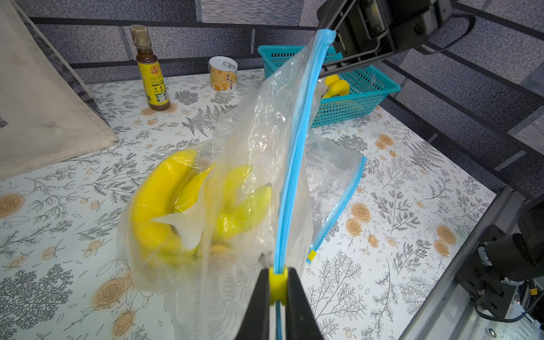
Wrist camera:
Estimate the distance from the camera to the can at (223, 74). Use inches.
About 19.7in
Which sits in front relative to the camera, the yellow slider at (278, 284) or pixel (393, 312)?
The yellow slider at (278, 284)
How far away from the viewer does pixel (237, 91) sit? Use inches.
About 21.9in
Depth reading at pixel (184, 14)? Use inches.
About 19.5in
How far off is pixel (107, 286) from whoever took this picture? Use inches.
About 9.3in
